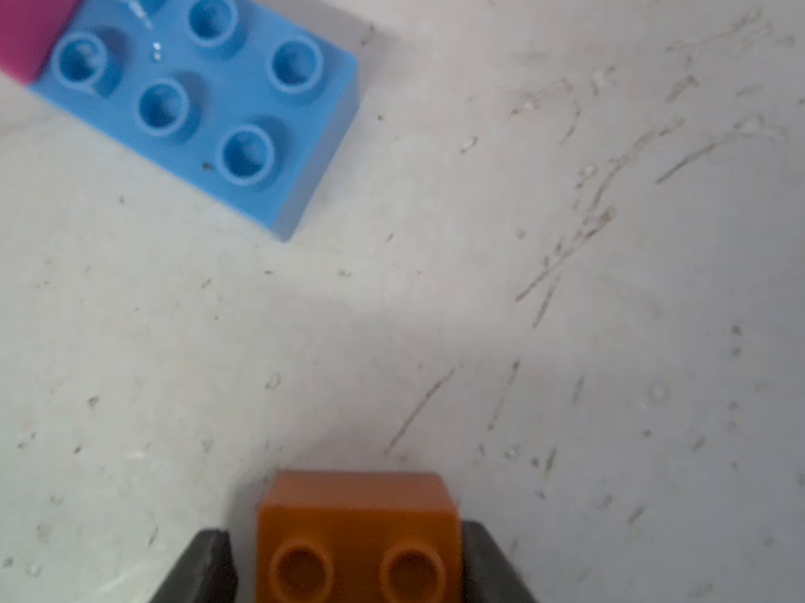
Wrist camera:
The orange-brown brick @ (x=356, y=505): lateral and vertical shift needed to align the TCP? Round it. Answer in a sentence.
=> I'd say 0.00 m to the right and 0.02 m up.
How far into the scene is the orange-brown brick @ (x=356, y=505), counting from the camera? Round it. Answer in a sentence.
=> It's about 0.08 m away.
